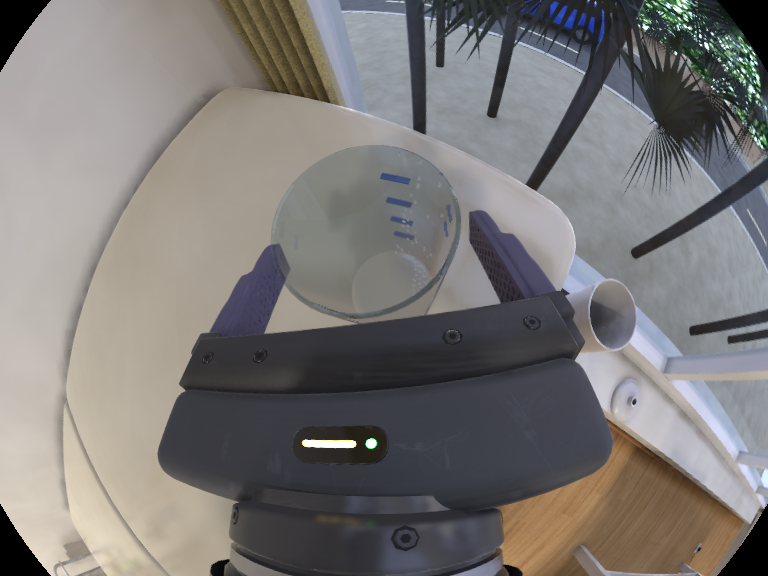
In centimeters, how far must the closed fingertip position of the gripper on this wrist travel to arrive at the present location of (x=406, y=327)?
9.4

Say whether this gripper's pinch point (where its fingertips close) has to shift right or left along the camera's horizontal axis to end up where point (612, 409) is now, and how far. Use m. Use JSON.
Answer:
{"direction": "right", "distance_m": 0.712}

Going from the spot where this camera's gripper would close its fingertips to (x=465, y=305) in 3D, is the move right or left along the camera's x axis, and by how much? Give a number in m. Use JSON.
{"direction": "right", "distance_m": 0.075}

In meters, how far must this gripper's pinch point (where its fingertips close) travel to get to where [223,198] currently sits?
0.26

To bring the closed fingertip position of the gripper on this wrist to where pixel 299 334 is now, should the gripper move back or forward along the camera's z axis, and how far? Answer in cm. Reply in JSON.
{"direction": "back", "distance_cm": 8.1}

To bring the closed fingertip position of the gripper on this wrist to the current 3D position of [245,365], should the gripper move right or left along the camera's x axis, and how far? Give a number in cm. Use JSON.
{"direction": "left", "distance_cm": 3.2}

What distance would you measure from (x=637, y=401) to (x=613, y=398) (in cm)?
11.3

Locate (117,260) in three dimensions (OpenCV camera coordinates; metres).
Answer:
(-0.486, -0.050, 0.307)

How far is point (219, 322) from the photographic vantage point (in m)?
0.10

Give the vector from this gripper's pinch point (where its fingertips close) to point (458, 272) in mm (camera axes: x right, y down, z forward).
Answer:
(71, 14, 74)

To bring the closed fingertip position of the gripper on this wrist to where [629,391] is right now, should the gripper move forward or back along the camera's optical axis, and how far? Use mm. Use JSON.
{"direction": "forward", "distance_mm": 379}

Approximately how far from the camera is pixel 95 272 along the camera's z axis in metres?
0.32

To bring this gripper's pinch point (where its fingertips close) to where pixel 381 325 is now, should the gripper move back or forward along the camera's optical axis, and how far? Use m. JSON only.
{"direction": "back", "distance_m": 0.083}

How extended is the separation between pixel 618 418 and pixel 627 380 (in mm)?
124

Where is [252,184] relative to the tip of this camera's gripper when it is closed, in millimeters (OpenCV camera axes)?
(-155, -100, 131)

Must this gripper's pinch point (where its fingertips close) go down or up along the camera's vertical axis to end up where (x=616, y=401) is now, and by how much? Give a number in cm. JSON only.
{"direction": "down", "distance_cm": 37.6}

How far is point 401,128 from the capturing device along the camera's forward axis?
0.27 m

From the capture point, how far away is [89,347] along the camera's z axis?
11.07 inches

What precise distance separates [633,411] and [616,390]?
115mm

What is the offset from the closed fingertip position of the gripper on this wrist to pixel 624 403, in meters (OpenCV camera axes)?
(0.750, 0.385, 0.374)
